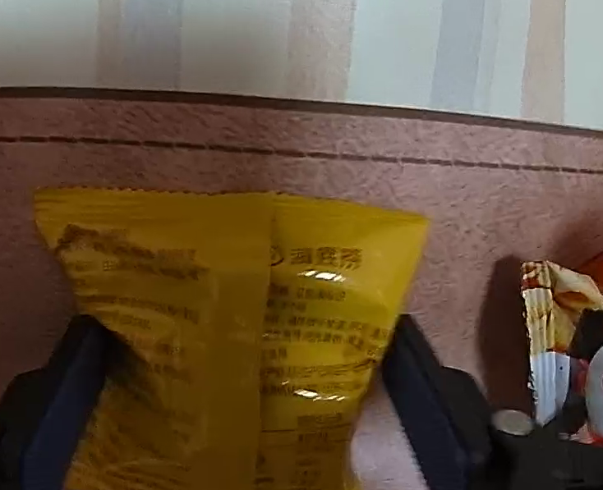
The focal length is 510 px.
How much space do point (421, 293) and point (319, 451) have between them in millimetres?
43

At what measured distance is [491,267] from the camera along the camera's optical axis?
0.392 ft

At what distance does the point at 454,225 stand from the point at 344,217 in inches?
1.37

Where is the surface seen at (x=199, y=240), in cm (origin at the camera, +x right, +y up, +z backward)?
(-1.7, 0.1, -8.5)

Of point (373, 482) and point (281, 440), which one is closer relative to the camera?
point (281, 440)

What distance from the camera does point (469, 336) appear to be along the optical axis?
0.124 m

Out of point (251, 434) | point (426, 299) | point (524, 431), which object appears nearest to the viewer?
point (524, 431)

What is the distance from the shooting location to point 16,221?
0.086 meters

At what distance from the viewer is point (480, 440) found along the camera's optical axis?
75 mm

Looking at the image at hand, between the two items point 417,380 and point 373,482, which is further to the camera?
point 373,482

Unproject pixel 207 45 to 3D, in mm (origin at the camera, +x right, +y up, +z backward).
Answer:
(-17, 36, -86)

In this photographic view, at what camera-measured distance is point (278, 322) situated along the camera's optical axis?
3.51 inches

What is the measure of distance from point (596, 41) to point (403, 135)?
2.61 inches

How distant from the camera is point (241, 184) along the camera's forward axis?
96 millimetres

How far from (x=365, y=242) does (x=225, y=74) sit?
0.040 m

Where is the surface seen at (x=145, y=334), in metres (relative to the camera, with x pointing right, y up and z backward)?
(-0.028, -0.017, -0.090)

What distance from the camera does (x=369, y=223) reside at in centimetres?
9.2

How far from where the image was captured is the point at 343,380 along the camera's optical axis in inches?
3.75

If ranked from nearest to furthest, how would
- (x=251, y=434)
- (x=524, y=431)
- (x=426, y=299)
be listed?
(x=524, y=431)
(x=251, y=434)
(x=426, y=299)

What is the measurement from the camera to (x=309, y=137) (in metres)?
0.098

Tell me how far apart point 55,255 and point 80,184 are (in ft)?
0.049

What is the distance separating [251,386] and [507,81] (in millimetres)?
86
